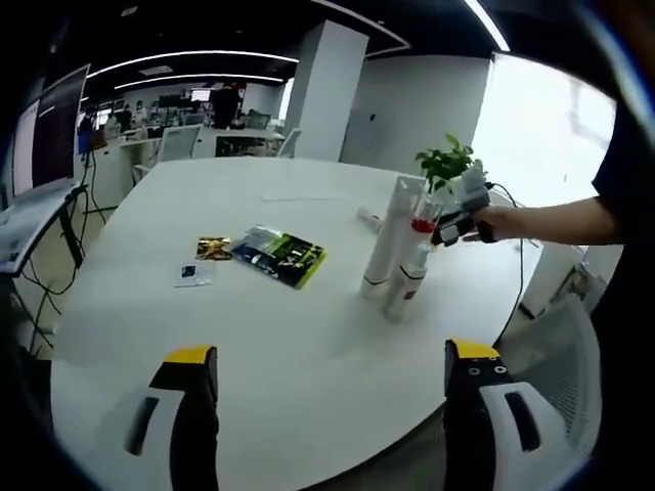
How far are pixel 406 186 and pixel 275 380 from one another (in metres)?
0.26

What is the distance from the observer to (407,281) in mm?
255

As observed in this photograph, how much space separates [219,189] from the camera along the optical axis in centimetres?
56.6

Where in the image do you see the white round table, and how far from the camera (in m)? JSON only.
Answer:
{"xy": [307, 358], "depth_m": 0.219}

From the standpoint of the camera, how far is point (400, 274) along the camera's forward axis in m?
0.26

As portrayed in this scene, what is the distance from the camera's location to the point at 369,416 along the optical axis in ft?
0.55

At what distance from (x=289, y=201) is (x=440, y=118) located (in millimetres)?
2715

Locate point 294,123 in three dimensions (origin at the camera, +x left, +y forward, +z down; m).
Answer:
(0.535, 2.733, -1.750)

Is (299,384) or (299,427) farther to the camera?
(299,384)

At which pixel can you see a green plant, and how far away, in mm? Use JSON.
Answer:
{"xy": [445, 162], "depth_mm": 898}

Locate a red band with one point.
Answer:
(423, 223)

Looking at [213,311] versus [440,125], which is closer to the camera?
[213,311]

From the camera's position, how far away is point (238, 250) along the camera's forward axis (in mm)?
353

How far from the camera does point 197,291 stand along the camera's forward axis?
0.846ft

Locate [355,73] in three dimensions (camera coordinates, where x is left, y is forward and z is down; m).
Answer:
(-0.355, 2.429, -2.526)

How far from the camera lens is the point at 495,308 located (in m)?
0.35

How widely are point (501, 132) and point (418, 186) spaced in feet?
8.40

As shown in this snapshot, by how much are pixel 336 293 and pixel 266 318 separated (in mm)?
113

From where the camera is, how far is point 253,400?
16.1 centimetres

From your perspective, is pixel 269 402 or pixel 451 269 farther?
pixel 451 269
